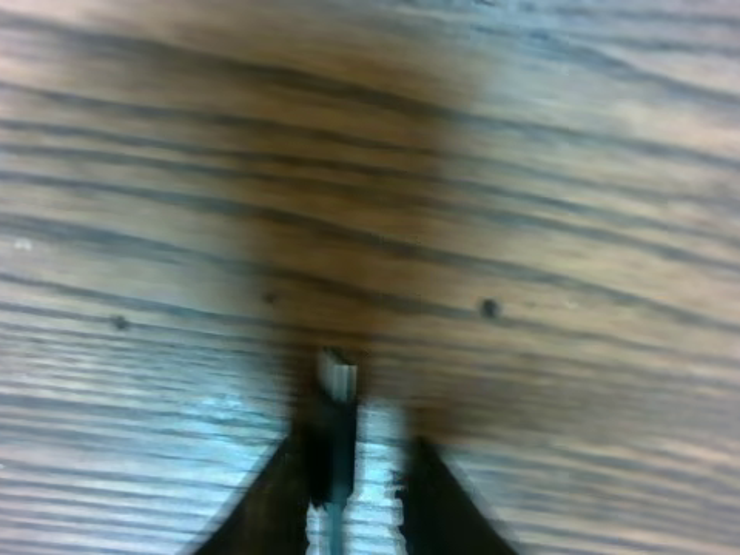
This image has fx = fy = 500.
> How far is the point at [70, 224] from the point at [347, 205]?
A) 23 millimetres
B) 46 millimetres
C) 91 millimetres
B
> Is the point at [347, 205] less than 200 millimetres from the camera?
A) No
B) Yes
B
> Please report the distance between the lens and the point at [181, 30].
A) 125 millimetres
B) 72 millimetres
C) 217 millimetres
B
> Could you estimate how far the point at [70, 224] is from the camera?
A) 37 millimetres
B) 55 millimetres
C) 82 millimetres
C
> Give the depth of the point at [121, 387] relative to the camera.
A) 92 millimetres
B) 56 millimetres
A
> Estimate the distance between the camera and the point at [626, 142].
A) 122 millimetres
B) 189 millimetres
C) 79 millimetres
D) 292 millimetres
C
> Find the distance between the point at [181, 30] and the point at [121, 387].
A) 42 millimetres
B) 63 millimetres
B
